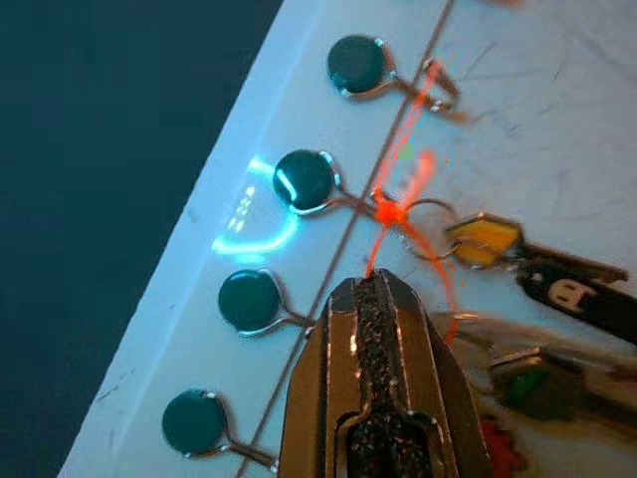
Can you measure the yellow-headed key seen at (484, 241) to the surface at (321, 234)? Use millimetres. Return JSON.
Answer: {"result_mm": 49}
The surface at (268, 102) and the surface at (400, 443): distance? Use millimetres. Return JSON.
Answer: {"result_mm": 117}
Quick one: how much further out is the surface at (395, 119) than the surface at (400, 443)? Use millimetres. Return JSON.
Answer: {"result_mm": 70}
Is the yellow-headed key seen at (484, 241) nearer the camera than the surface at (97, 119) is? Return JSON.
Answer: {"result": true}
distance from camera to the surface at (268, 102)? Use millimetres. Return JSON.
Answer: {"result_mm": 143}
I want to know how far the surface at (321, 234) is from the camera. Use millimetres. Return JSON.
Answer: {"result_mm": 132}
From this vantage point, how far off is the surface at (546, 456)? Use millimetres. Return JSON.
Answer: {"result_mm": 114}
